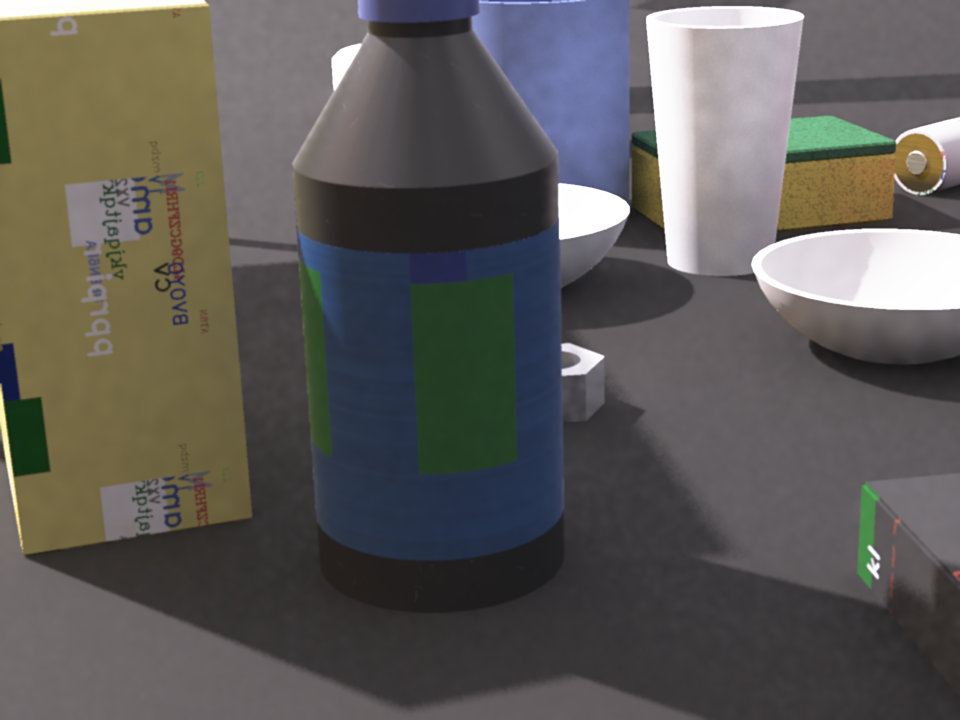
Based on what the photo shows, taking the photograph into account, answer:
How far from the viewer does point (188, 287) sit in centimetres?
45.4

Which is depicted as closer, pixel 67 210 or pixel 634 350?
pixel 67 210

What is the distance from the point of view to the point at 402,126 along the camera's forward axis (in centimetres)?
39.1

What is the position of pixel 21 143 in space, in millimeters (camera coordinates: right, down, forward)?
(-119, -56, 428)

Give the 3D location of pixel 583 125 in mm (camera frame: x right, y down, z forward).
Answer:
(48, -108, 757)

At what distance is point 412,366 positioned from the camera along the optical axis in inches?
15.80

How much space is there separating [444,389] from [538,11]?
0.372 metres

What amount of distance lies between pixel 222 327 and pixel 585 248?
0.230 m

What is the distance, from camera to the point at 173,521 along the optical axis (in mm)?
474

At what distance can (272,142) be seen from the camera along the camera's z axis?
100.3 cm

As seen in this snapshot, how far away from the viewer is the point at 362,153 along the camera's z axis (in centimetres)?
39.2

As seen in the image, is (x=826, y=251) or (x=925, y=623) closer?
(x=925, y=623)

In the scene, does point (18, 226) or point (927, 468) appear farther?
point (927, 468)

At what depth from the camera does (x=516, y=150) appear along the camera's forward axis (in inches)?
15.66

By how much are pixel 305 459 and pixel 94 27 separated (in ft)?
0.525

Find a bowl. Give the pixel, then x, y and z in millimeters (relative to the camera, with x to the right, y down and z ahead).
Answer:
(869, 280), at (153, -31, 646)

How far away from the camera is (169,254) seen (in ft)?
1.474

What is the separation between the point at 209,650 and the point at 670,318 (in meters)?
0.294
